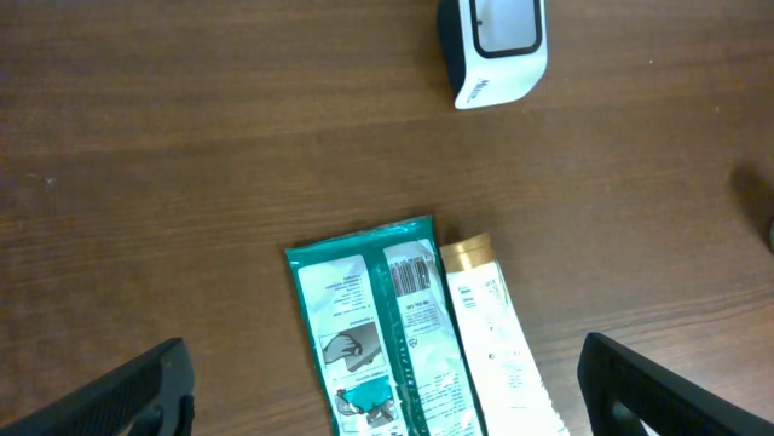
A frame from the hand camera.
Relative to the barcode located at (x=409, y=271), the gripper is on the left.
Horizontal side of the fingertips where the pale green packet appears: left
